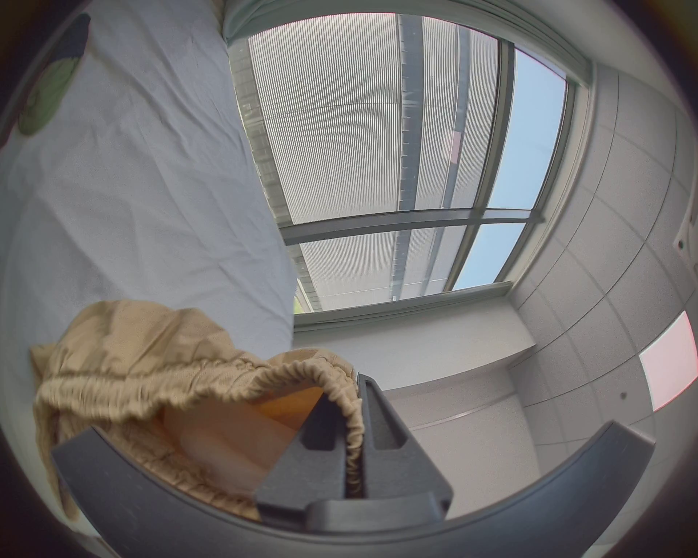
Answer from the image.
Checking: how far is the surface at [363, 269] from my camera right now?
Around 5.5 feet.
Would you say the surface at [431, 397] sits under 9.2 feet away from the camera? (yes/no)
yes
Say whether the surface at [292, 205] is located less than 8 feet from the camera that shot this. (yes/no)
yes
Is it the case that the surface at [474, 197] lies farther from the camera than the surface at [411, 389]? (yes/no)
no
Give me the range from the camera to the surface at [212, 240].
The depth is 1.7 feet.
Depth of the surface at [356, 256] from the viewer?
It's about 5.1 feet away.
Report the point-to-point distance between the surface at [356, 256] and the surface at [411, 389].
My estimate is 4.8 feet.
